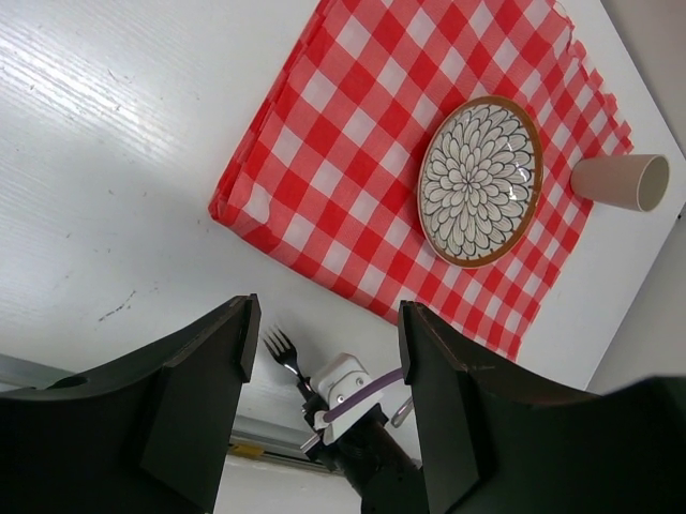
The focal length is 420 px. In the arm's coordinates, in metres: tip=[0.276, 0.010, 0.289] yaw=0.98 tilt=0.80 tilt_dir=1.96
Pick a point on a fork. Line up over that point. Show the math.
Fork: pixel (281, 350)
Spot straight below the gripper: (187, 213)
Offset right in the picture ≈ 0.088 m
Offset up in the picture ≈ -0.159 m
Picture right, in the arm's axes = (cos(yaw), sin(yaw)) = (cos(0.98), sin(0.98)) = (0.557, 0.830)
Picture up, in the arm's axes = (-sin(yaw), cos(yaw)) = (-0.830, 0.557)
Move = offset right * picture right + offset up * picture up = 0.088 * (0.557, 0.830) + (-0.159) * (-0.830, 0.557) = (0.181, -0.016) m
Goal = tip + move = (0.276, 0.010) + (0.181, -0.016) = (0.457, -0.006) m
Distance to move = sqrt(0.181^2 + (-0.016)^2) = 0.182 m
Lined up to begin with (within 0.02 m)? 0.182 >= 0.02, so no
